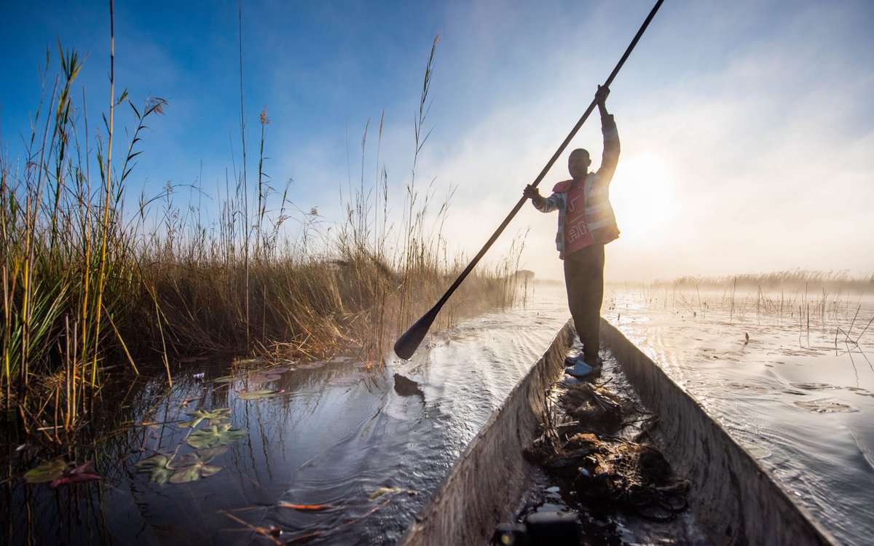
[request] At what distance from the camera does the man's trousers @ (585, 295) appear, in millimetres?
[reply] It's roughly 3219mm from the lens.
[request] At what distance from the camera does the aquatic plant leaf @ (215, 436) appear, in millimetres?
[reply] It's roughly 1904mm from the lens.
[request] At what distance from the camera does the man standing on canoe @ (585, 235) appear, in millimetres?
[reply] It's roughly 3164mm from the lens.
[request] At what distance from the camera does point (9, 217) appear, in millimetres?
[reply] It's roughly 1993mm from the lens.
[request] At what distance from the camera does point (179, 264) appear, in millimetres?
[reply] It's roughly 3719mm from the lens.
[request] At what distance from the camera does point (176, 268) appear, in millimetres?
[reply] It's roughly 3777mm from the lens.
